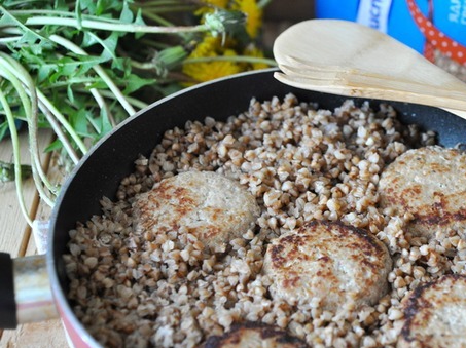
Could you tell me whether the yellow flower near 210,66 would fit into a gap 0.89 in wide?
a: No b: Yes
a: No

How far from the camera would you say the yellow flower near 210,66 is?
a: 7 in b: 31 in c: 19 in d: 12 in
b: 31 in

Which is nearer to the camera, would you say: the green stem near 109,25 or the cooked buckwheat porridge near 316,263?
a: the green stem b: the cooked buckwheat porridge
b: the cooked buckwheat porridge

